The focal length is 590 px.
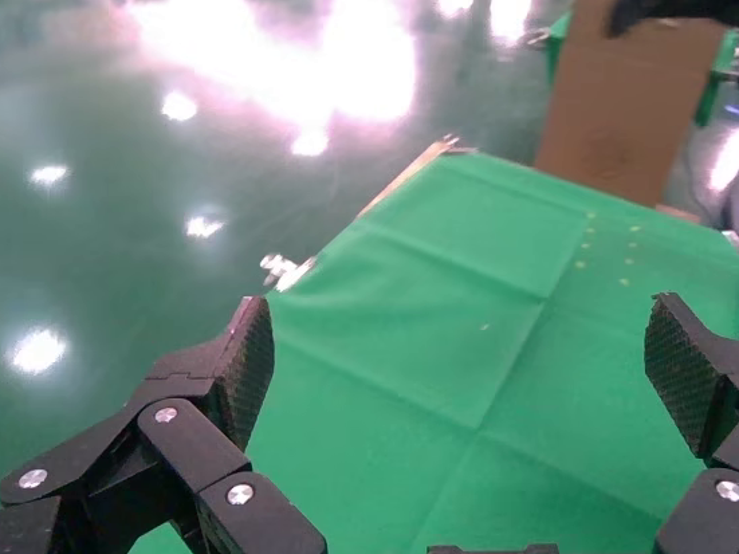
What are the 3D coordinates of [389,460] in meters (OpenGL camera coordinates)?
(0.021, -0.187, -0.590)

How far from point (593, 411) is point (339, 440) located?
303mm

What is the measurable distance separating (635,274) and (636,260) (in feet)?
0.130

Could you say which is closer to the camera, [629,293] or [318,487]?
[318,487]

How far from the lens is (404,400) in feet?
2.134

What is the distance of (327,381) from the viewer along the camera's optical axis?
2.150 feet

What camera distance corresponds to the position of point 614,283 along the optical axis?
85.4 centimetres

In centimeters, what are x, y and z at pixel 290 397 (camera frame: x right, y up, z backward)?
(-8.3, -13.0, -63.4)

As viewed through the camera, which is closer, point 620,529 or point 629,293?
point 620,529

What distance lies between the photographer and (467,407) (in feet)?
2.141

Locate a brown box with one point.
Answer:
(622,90)

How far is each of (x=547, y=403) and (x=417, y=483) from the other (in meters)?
0.196

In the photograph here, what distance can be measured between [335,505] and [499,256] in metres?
0.461

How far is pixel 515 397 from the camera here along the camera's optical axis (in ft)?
2.205

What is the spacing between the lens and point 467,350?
28.28 inches

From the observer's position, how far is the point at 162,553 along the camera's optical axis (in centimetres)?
50.1

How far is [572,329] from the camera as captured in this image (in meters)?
0.770
